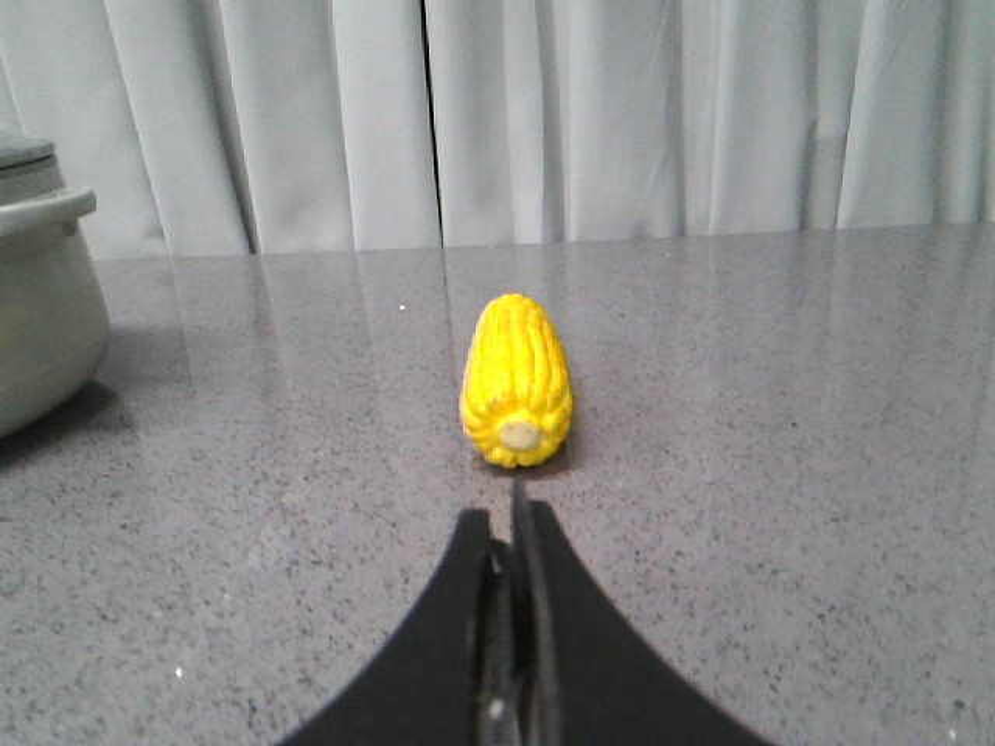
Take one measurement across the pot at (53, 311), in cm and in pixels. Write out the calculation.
Actual size ≈ 13.7 cm
Edge pixels: (54, 156), (54, 406)
Size in the image = 406 − 156 = 250 px
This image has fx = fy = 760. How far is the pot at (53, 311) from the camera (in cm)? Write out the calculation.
Depth = focal length × actual size ÷ size in the image = 760 × 13.7 ÷ 250 = 41.6 cm
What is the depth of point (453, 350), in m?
0.498
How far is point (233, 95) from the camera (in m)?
0.732
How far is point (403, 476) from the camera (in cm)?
34.8
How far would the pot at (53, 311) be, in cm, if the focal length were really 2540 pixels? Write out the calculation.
Depth = focal length × actual size ÷ size in the image = 2540 × 13.7 ÷ 250 = 139.2 cm
